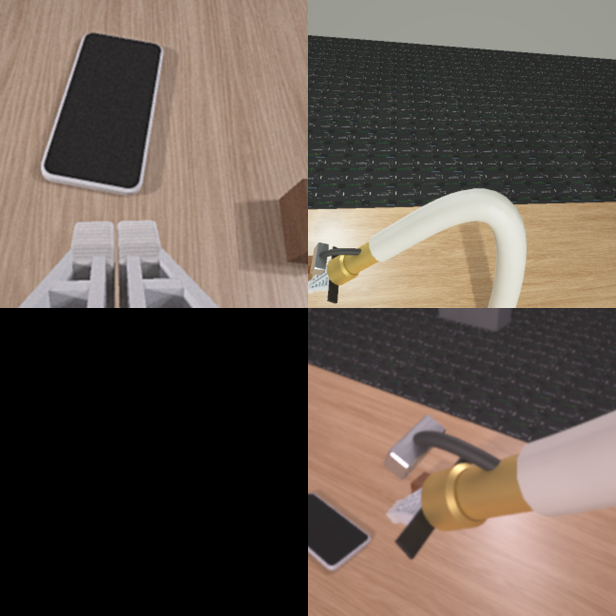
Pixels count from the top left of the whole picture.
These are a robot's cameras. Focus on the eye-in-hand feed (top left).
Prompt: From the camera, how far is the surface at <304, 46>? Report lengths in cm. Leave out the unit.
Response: 34.8

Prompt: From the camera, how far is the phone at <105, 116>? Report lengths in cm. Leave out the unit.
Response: 26.1

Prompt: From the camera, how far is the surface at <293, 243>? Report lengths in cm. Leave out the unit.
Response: 22.8

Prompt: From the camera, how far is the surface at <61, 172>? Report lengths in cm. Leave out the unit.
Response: 23.0

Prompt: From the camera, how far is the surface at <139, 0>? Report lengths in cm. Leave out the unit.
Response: 34.9

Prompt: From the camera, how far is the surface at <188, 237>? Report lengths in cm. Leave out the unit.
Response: 23.0

